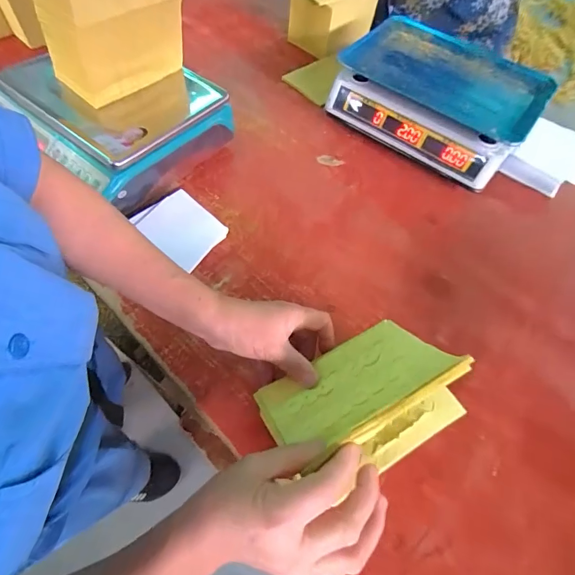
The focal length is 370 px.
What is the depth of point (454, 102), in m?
0.644
